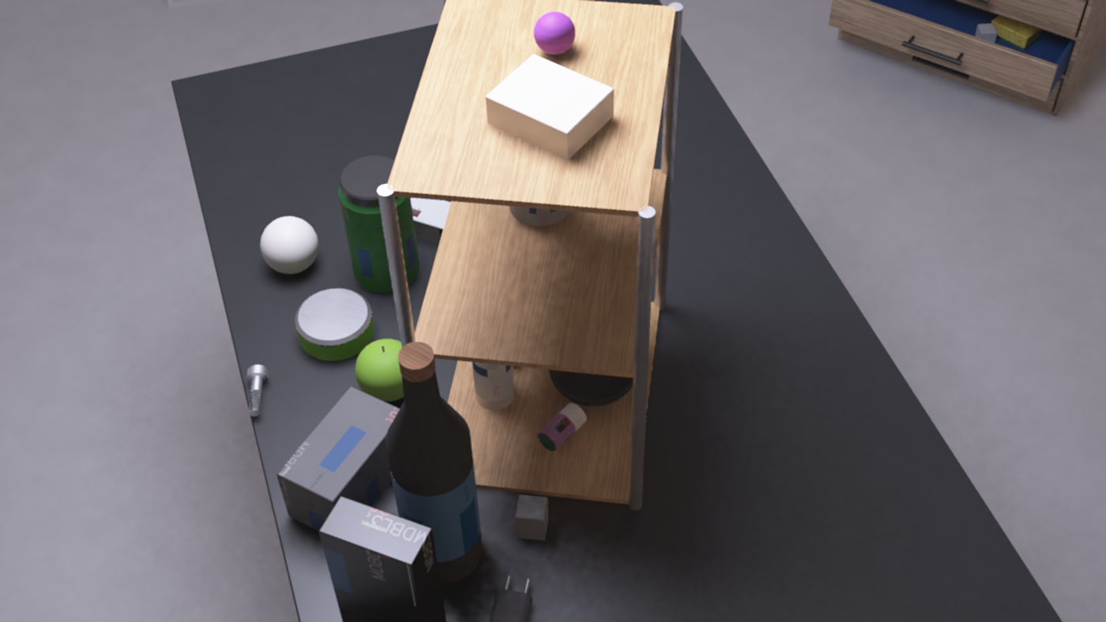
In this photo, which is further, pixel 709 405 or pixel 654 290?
pixel 654 290

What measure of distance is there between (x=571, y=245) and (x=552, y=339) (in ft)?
0.402

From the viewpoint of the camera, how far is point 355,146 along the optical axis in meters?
1.799

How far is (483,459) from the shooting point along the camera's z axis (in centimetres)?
145.8

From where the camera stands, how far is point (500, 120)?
1.178 meters

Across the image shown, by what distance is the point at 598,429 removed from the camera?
4.860 ft

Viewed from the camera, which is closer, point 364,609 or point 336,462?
point 364,609

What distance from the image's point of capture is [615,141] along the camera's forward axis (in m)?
1.173

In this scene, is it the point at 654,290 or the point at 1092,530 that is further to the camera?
the point at 1092,530

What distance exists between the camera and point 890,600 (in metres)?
1.345

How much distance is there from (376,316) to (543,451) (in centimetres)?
27.5

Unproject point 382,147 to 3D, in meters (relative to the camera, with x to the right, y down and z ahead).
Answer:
(-0.218, -0.210, 1.797)

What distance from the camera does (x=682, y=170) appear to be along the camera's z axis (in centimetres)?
175.6

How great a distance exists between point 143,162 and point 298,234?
148.1 centimetres

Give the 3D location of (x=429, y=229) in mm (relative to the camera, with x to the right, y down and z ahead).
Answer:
(-146, -96, 1656)

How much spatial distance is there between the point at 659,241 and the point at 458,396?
274mm

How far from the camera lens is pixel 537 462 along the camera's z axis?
1454 millimetres
